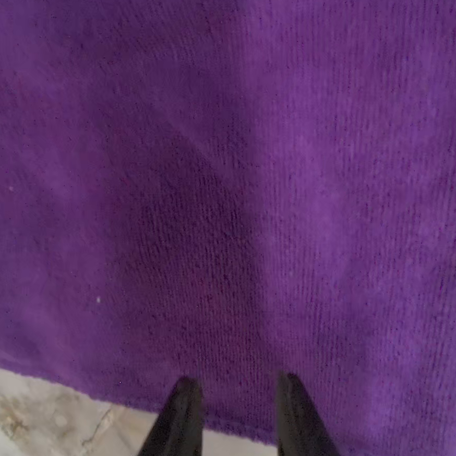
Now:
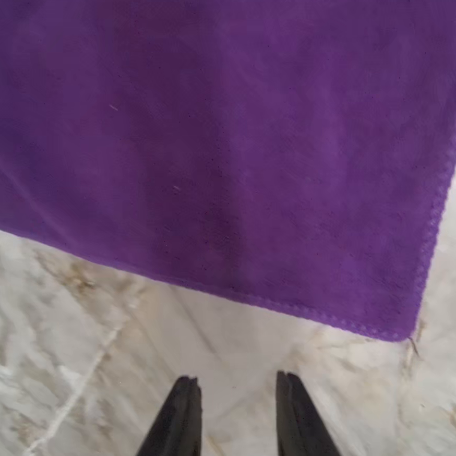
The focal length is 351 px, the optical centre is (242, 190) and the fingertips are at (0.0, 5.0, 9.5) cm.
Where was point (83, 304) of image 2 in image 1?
[18, 444]
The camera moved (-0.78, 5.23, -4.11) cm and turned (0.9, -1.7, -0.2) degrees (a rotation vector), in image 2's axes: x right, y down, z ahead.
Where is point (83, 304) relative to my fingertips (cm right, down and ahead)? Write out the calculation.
In image 1: (18, 444)
Lens distortion: small
Corrected for the turn = (18, 444) rotated by (-0.9, 1.7, 0.2) degrees = (29, 447)
Disparity in y = 447 - 304 = 143 px
Pixels from centre = 447 - 190 = 257 px
Depth = (focal length * move down - pixels from centre * move ahead) / disparity = (351 * 5.23 - 257 * (-4.11)) / 143 = (1835.73 - (-1056.27)) / 143 = 2892 / 143 = 20.2 cm
Right of the camera ~ -9.2 cm
Down from the camera ~ 6.2 cm
From the fingertips = (right, down, depth) - fingertips = (-9.2, 6.2, 20.2) - (0.0, 5.0, 9.5) = (-9.2, 1.2, 10.7) cm
Between the fingers? no
